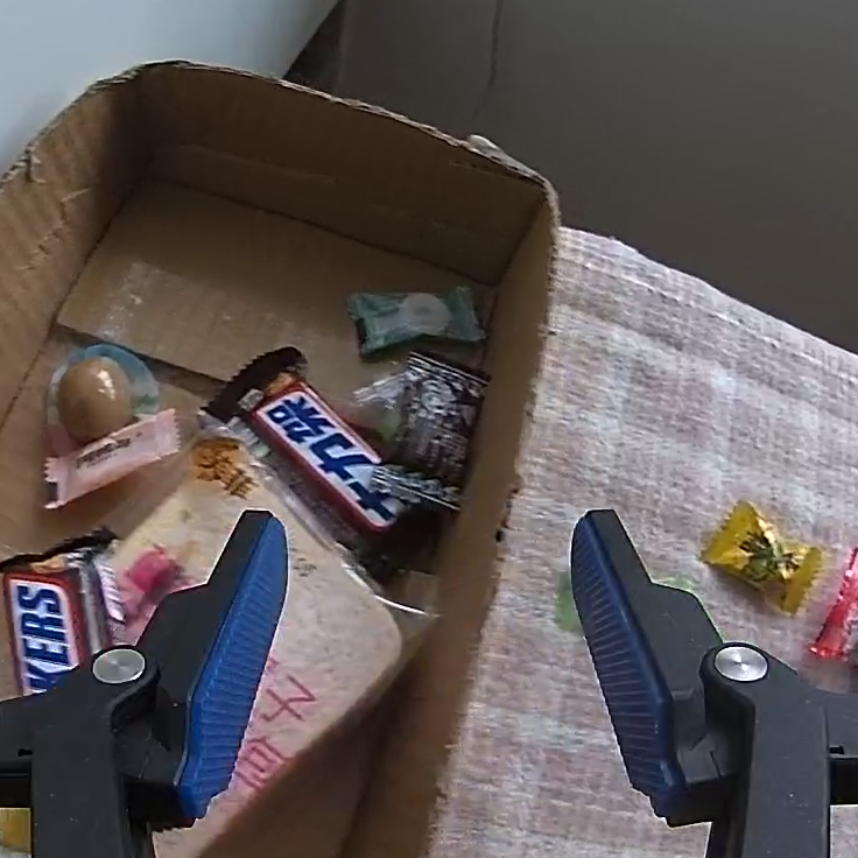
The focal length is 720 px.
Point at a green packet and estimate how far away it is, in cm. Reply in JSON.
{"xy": [415, 321], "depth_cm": 25.9}
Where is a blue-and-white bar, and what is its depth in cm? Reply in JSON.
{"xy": [328, 461], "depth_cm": 21.4}
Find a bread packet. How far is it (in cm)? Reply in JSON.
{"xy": [316, 676], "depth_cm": 15.9}
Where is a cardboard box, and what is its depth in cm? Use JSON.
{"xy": [526, 385], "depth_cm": 20.3}
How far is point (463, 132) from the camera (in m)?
0.769
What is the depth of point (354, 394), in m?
0.238
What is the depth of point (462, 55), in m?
0.687
